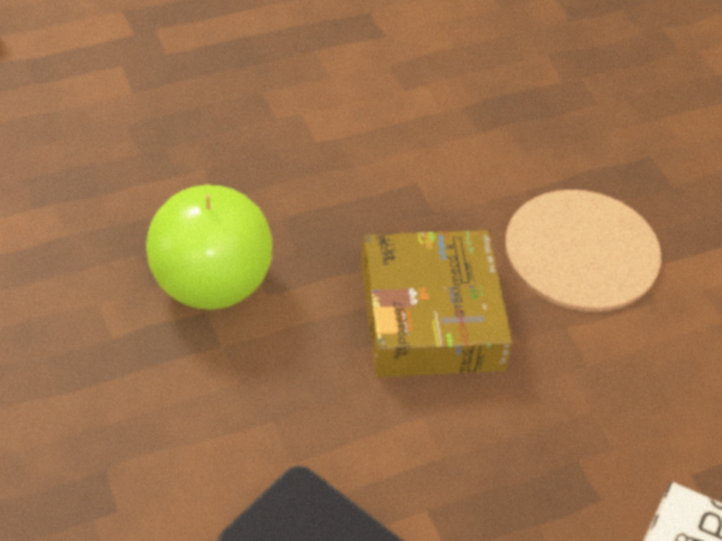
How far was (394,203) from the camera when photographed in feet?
2.902

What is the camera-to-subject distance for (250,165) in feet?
2.947

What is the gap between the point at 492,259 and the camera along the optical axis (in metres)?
0.821

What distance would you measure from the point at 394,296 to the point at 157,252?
0.138m

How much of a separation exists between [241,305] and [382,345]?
0.325 ft

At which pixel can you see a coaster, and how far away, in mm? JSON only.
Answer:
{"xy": [583, 250], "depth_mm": 863}

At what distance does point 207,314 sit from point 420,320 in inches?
5.04

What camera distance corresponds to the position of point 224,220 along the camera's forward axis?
778 millimetres

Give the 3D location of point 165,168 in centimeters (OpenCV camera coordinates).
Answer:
(-12.6, -6.6, 89.2)

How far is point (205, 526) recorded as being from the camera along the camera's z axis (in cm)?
72.7

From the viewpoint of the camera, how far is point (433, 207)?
0.884 meters

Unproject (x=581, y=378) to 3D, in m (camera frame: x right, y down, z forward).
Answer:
(0.128, 0.063, 0.805)

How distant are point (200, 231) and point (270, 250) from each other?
0.047m

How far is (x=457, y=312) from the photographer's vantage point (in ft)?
2.605

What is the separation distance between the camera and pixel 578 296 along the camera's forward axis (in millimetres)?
839

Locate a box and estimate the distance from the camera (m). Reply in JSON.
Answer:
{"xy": [435, 303], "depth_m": 0.797}
